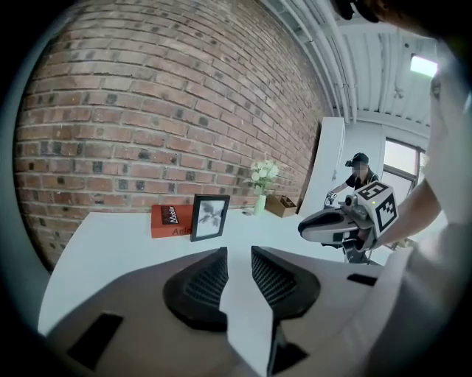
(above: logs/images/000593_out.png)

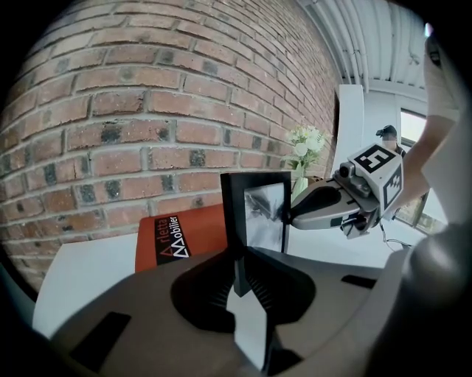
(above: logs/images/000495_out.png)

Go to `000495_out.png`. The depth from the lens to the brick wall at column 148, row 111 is 6 inches.
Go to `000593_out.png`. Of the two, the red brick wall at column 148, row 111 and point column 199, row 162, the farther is point column 199, row 162.
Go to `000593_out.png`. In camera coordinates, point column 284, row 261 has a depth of 3 inches.
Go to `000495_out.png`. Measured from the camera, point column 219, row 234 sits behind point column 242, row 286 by 4 inches.
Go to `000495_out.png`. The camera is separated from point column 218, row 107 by 9 inches.
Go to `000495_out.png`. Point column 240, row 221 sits 4 inches from the camera.
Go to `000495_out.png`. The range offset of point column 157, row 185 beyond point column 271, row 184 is 4 inches.
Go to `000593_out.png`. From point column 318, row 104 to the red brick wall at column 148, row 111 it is 69 inches.
